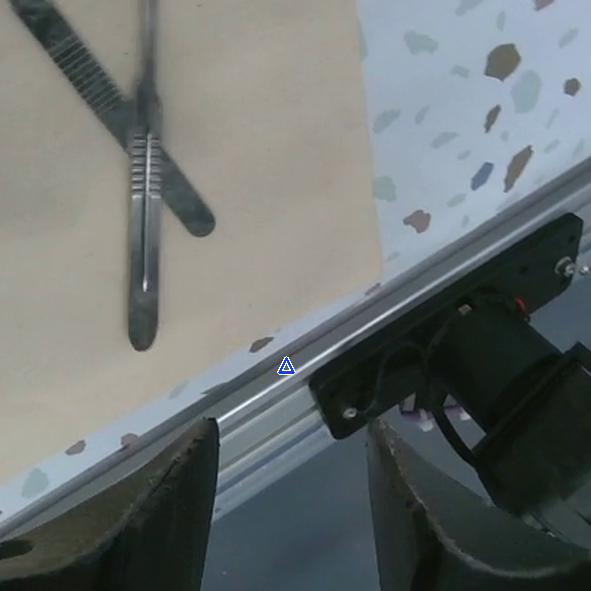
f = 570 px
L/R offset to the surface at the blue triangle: Left by 1.2 centimetres.
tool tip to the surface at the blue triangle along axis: 11.1 centimetres.
